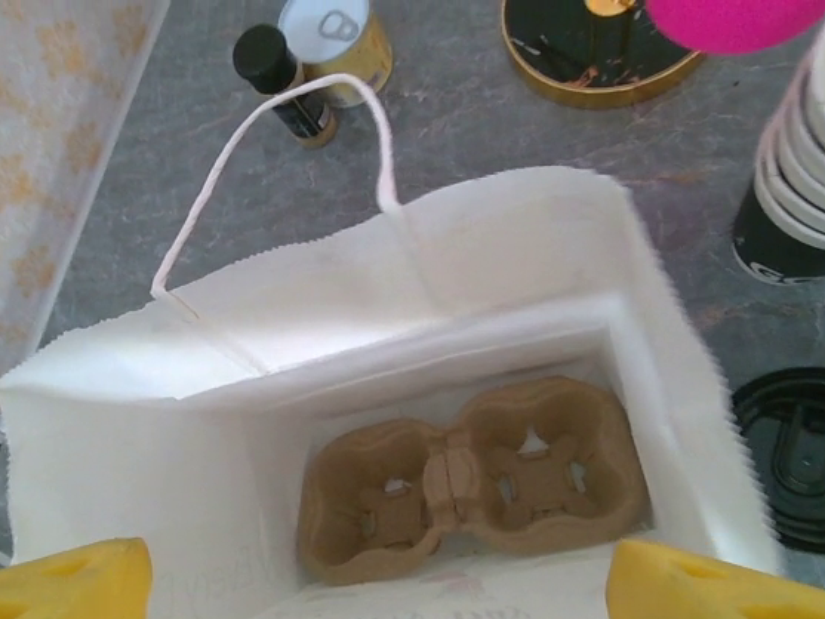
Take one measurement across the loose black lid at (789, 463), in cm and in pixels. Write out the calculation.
Actual size ≈ 8.9 cm
Edges: (789, 369), (789, 545)
Apparent size = 545 - 369 = 176 px
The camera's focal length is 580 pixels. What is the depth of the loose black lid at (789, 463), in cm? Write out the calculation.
Distance from the camera = focal length · actual size / apparent size = 580 · 8.9 / 176 = 29.3 cm
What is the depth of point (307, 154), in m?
0.492
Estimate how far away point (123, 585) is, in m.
0.084
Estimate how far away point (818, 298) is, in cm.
35.5
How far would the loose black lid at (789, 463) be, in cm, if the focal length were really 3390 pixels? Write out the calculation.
Distance from the camera = focal length · actual size / apparent size = 3390 · 8.9 / 176 = 171.4 cm
